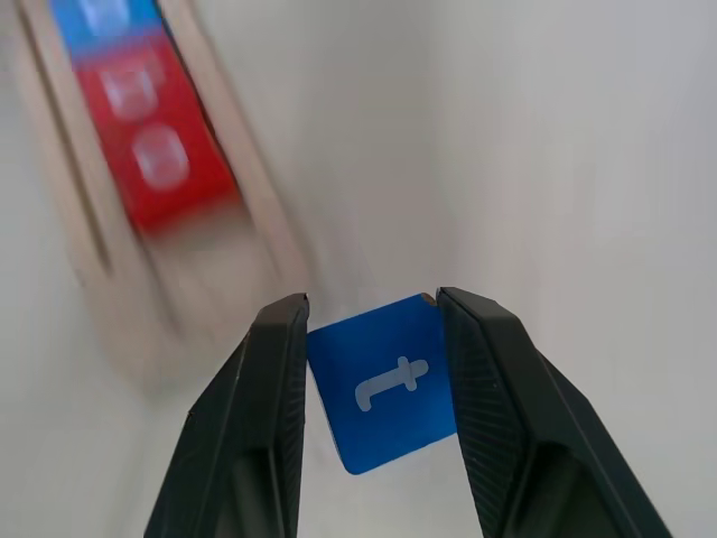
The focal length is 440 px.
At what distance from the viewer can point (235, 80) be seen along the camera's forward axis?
142 mm

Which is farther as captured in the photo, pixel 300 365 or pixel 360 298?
pixel 360 298

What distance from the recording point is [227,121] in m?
0.138

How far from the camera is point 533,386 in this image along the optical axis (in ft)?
0.208

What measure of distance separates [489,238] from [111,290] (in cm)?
11.2

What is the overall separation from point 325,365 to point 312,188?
0.060 meters

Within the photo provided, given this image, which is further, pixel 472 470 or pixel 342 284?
pixel 342 284

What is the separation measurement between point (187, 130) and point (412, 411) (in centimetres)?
9.8

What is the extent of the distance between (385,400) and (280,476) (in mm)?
38

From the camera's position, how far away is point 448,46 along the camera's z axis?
0.155 m

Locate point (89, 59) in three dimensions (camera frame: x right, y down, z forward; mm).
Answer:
(-78, -61, 129)

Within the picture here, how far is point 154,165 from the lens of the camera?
12.2 cm

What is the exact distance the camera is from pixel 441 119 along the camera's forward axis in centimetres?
14.8

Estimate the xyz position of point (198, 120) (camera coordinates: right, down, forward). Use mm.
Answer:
(-45, -43, 128)

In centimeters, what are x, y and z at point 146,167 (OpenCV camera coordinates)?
(-5.7, -2.8, 12.1)

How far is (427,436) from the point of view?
0.097 metres

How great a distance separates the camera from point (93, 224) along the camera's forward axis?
0.122 m

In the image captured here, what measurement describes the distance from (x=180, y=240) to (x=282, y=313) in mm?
57

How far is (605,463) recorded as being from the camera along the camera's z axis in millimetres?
57

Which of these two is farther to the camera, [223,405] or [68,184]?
[68,184]

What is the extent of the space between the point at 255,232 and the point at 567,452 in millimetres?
99
